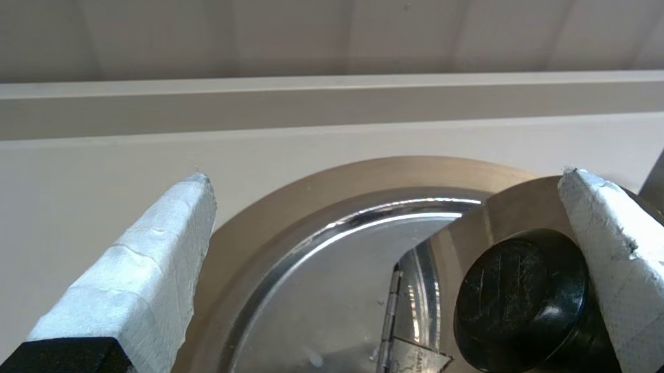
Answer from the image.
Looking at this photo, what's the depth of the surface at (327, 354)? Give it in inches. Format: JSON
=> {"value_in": 7.0}
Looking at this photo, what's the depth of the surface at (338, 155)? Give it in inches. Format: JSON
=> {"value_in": 10.9}
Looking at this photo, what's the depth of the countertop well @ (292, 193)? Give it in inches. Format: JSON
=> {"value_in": 9.2}
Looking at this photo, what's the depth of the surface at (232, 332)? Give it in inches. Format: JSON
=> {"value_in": 7.0}
